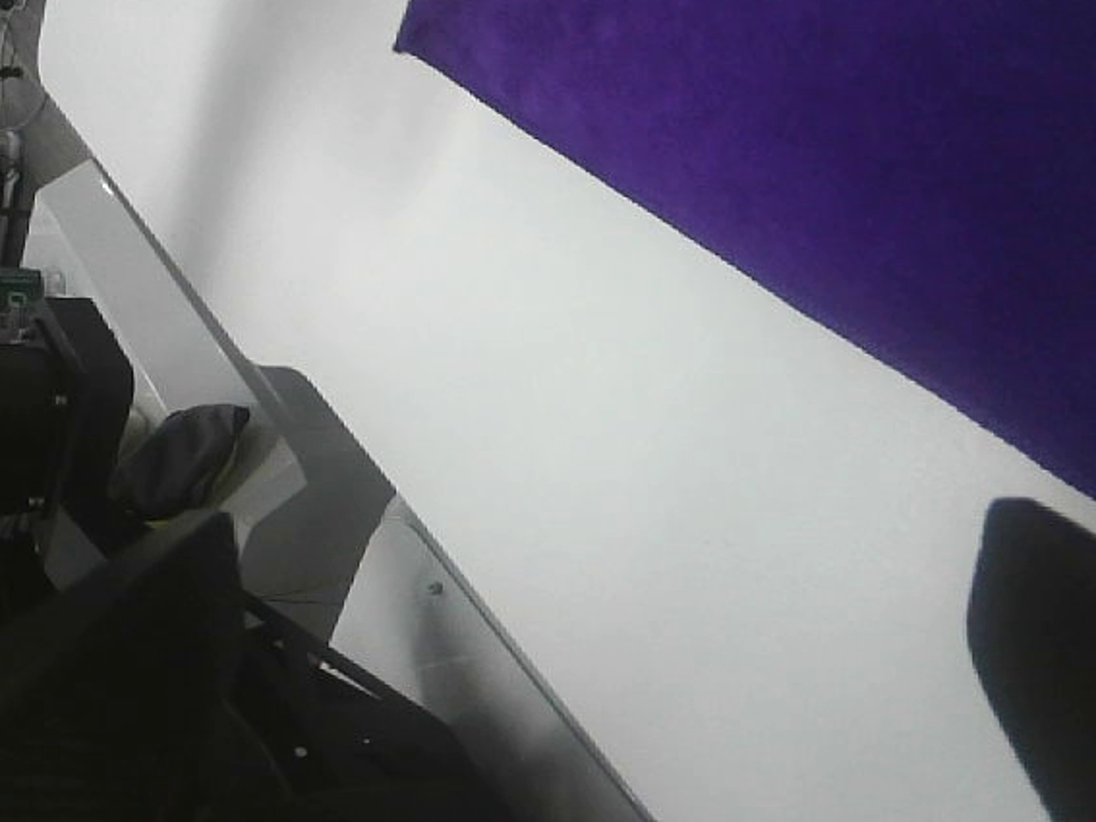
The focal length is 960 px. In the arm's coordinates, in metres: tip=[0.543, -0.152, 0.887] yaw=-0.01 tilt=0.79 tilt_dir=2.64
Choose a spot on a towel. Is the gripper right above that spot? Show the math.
Towel: at (853, 124)
Spot straight below the gripper: (1010, 447)
Error right in the picture ≈ -0.045 m
Error up in the picture ≈ 0.085 m
Picture right, in the arm's axes = (cos(yaw), sin(yaw)) = (cos(-0.01), sin(-0.01)) = (1.000, -0.010)
Picture up, in the arm's axes = (-sin(yaw), cos(yaw)) = (0.010, 1.000)
Move = error right × picture right + error up × picture up = -0.045 × (1.000, -0.010) + 0.085 × (0.010, 1.000) = (-0.044, 0.085) m
Target = tip + move = (0.543, -0.152) + (-0.044, 0.085) = (0.499, -0.067) m
Length of the move = √((-0.044)² + 0.085²) = 0.096 m
Lined up (within 0.02 m)? 0.096 ≥ 0.02, so no
